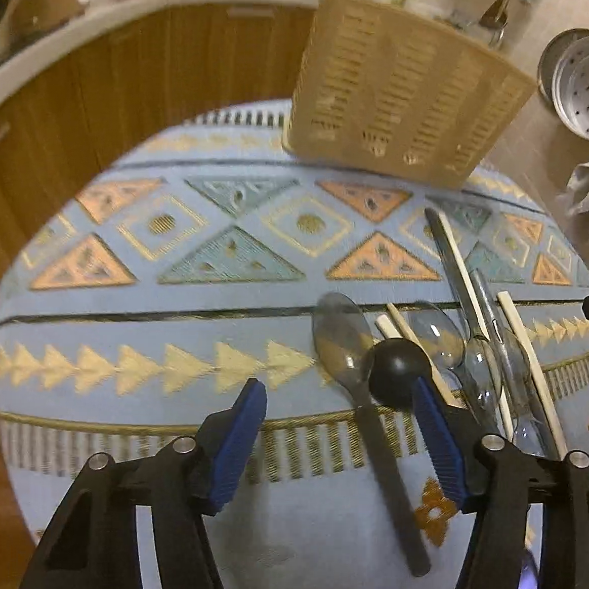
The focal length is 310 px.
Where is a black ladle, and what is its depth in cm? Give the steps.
Pixel: (399, 366)
Edge pixels: (377, 401), (414, 343)
Apparent size = √((414 − 377)² + (401 − 343)²) = 69 px
True size ≈ 3.8 cm
Depth = focal length × true size / apparent size = 310 × 3.8 / 69 = 17.1 cm
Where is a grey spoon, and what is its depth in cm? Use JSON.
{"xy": [342, 340], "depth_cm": 17.3}
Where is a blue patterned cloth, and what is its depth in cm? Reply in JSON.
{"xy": [150, 325], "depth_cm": 14.5}
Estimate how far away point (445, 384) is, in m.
0.180
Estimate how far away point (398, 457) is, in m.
0.152
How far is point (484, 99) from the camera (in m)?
0.191
